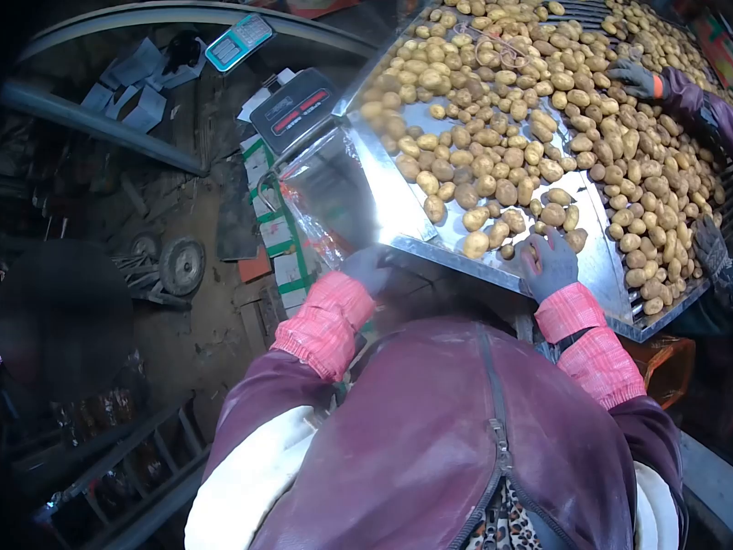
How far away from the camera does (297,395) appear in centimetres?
27.4

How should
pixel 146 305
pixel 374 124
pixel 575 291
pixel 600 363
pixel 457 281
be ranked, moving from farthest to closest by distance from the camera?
pixel 146 305, pixel 457 281, pixel 374 124, pixel 575 291, pixel 600 363

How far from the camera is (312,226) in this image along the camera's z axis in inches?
22.43

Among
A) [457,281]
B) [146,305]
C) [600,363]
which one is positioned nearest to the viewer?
[600,363]

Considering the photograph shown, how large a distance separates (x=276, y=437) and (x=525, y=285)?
40.6cm

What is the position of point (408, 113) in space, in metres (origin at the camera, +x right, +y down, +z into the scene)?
(0.080, -0.324, 0.496)

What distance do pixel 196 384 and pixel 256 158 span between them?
1413 mm

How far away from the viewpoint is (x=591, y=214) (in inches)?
16.12

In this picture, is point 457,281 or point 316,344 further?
point 457,281

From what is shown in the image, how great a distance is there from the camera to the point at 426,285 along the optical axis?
115.3 centimetres

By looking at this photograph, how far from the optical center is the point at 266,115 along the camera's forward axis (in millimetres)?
932

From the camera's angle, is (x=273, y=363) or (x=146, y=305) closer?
(x=273, y=363)

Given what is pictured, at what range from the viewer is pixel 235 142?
138.7 cm

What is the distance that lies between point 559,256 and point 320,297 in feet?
1.247

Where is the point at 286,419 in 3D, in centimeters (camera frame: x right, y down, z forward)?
(-7.2, 12.5, 21.5)

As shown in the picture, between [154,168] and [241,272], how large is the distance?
1.394 m

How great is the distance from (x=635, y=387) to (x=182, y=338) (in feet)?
6.773

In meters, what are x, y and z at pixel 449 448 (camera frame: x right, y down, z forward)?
(0.046, 0.100, 0.134)

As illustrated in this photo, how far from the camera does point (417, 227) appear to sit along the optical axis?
0.483 metres

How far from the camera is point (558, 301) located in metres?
0.341

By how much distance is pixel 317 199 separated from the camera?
123.6cm

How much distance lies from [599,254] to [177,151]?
229.8 cm
